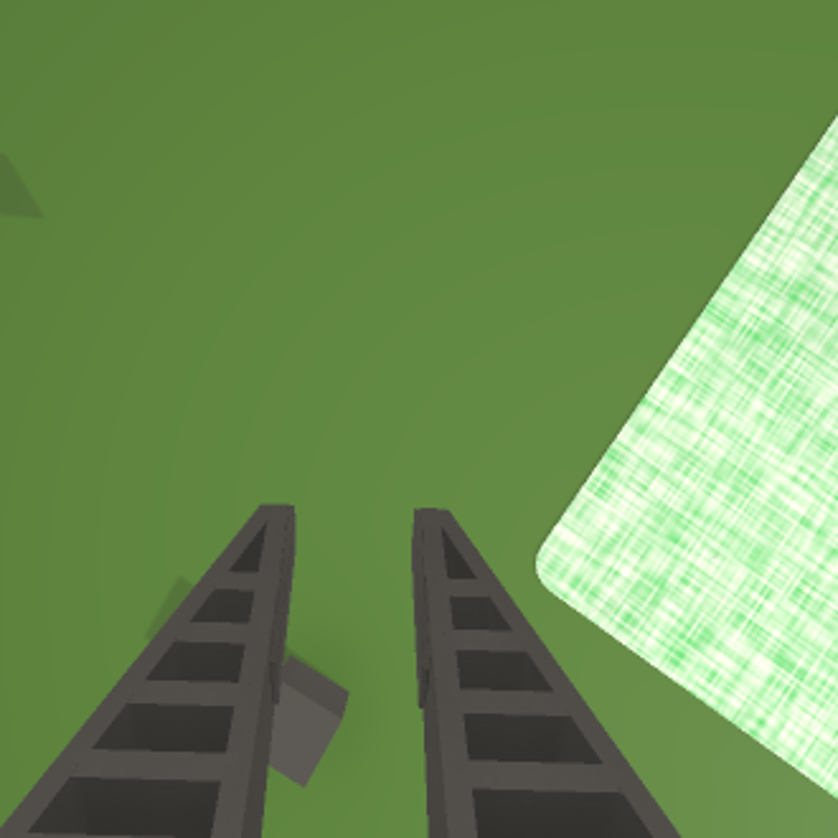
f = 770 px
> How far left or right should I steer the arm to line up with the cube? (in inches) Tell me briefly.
Relative to the jaws, the side-to-side position of the cube is 0.5 in left.
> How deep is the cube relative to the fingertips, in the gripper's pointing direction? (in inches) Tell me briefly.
The cube lies ahead of the gripper tips, along the gripper axis, by 0.2 in.
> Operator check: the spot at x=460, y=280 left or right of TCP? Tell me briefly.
Measured against the claw, the spot at x=460, y=280 lies right.
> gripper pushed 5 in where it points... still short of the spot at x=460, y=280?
no
